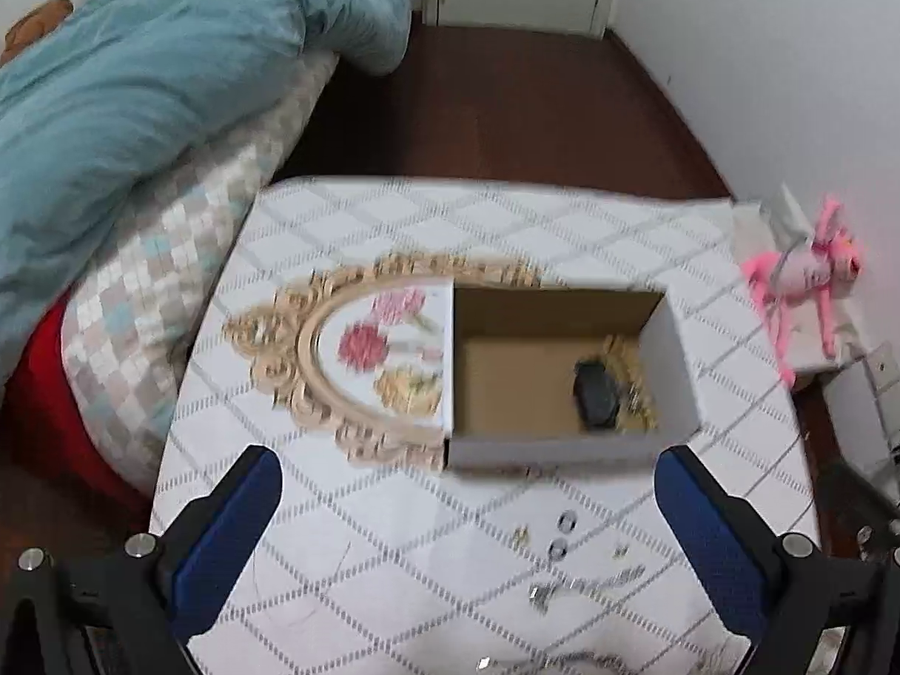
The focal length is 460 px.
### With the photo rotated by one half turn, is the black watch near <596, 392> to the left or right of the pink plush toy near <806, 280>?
Right.

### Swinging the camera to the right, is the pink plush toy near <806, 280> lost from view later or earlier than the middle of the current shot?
Later.

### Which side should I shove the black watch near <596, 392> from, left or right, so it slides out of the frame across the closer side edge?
Left.

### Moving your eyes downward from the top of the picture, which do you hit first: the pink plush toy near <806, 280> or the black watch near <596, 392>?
The pink plush toy.

